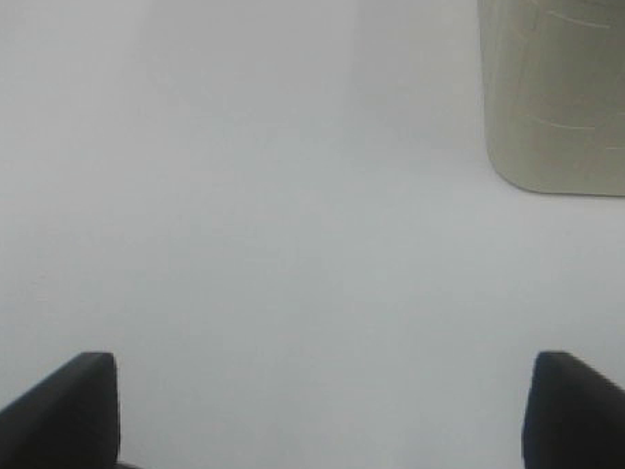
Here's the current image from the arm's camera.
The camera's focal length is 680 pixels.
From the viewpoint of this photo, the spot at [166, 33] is 483mm away.
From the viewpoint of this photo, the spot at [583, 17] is 283mm away.
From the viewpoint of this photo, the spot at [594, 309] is 354mm away.
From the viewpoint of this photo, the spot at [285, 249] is 384mm away.
